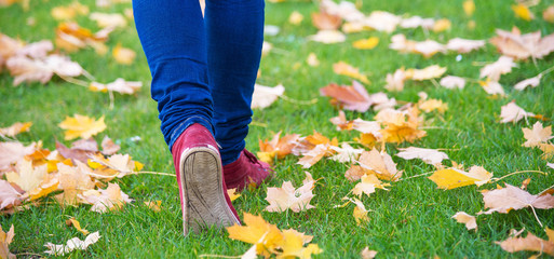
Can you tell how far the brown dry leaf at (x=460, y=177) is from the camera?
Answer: 156 cm.
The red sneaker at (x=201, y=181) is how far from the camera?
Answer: 142 cm.
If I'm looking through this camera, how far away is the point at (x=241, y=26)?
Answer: 151 cm.
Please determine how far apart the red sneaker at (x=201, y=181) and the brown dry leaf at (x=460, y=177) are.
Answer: 56 cm.
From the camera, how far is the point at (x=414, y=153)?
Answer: 176 cm.
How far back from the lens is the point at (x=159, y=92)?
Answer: 142 cm.
